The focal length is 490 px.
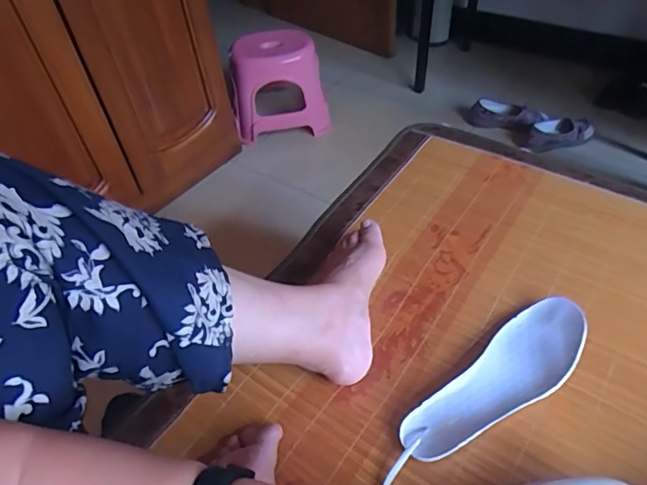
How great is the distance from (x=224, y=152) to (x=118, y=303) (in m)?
1.319

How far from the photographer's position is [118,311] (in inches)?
14.42

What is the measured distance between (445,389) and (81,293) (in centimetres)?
38.2

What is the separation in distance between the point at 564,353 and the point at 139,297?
0.457 metres

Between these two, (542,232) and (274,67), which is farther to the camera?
(274,67)

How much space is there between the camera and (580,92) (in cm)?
201.4

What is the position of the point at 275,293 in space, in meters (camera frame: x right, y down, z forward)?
(-0.049, 0.052, 0.498)

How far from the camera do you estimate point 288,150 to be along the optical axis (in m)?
1.827

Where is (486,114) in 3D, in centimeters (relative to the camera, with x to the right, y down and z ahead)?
(61.3, -48.1, 185.2)

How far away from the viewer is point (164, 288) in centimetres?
39.0

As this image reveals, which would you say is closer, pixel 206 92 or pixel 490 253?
pixel 490 253

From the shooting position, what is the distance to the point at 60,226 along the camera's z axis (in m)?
0.345

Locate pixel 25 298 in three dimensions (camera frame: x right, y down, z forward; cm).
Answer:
(-19.7, 3.7, 32.6)

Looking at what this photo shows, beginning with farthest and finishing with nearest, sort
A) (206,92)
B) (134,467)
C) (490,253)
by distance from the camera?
1. (206,92)
2. (490,253)
3. (134,467)

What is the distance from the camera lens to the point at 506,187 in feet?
2.537

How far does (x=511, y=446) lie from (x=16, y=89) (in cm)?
120.5

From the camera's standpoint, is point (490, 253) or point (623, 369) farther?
point (490, 253)

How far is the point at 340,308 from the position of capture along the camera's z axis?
54.3cm

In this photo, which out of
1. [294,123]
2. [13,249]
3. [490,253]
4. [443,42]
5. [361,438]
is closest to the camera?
[13,249]

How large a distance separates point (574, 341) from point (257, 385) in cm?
36.8

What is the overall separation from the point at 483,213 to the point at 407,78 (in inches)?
58.85

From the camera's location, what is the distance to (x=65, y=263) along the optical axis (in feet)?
1.105

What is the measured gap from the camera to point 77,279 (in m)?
0.342
